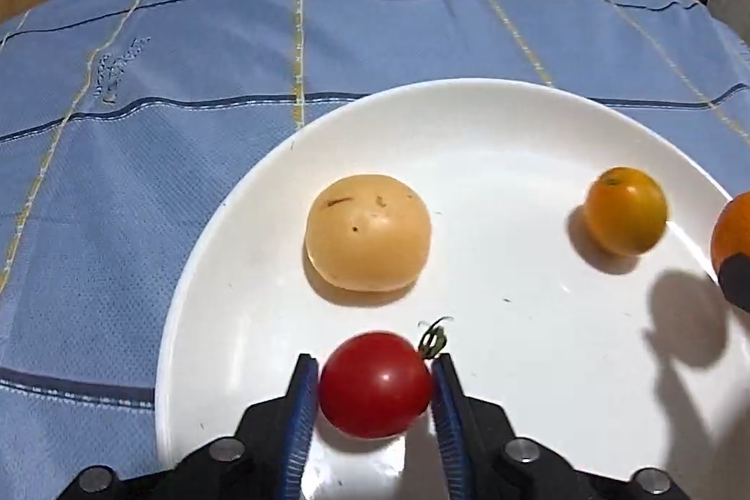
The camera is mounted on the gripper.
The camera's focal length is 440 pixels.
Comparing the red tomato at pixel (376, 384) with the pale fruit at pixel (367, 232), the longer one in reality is the pale fruit.
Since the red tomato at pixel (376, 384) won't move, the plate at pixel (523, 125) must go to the left in the image to meet it.
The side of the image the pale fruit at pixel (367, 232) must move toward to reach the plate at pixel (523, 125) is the right.
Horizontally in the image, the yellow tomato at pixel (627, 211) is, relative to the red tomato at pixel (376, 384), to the right.
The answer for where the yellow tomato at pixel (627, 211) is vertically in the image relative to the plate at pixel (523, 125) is down.
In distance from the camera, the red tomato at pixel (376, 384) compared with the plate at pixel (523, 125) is closer.
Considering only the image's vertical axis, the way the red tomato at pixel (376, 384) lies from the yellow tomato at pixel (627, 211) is down.
